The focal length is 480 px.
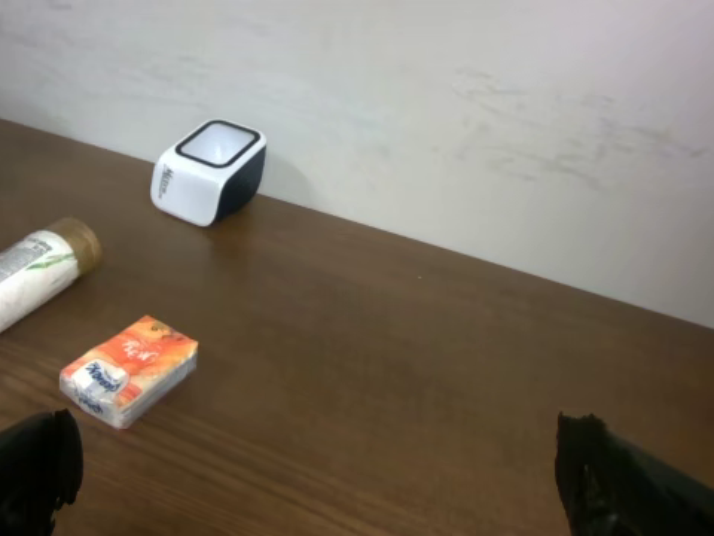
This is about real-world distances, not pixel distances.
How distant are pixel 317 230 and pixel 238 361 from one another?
0.849ft

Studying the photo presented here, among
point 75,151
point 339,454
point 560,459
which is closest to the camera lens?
point 560,459

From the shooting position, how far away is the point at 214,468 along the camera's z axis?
270mm

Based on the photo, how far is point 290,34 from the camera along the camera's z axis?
547mm

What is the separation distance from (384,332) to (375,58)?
12.21 inches

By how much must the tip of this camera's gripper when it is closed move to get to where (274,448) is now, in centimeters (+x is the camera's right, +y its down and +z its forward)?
(-4.1, 7.7, 20.0)

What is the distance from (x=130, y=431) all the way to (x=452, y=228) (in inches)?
17.63

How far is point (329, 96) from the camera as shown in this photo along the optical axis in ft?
1.867

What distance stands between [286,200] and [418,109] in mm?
203

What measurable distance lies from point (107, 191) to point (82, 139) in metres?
0.181

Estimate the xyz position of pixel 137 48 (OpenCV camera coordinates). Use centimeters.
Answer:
(-27.9, -28.0, 58.4)

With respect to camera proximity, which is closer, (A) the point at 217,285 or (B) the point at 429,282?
(A) the point at 217,285

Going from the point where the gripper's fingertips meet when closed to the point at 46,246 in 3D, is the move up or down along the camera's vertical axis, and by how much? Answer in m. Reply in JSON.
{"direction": "up", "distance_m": 0.051}

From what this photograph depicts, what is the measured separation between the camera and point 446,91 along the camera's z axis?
543 millimetres

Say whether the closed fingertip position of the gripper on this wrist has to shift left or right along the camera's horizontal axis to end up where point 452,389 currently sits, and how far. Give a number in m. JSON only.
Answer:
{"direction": "right", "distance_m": 0.085}

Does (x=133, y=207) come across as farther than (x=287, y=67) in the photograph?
No

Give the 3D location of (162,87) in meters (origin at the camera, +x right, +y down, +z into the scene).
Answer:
(-0.251, -0.234, 0.599)

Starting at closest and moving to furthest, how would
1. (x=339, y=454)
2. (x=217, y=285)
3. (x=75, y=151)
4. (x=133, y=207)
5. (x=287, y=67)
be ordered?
(x=339, y=454)
(x=217, y=285)
(x=133, y=207)
(x=287, y=67)
(x=75, y=151)

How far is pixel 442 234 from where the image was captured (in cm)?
62.0

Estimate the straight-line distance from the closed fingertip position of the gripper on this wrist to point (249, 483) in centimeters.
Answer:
20.2

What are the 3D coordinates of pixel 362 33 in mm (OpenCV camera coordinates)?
(5, -258, 532)

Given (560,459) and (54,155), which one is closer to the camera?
(560,459)

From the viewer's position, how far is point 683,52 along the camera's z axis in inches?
19.25

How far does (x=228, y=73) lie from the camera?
22.77 inches

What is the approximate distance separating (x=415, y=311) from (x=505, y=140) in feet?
0.745

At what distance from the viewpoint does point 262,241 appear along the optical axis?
526mm

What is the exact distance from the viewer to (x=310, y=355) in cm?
38.0
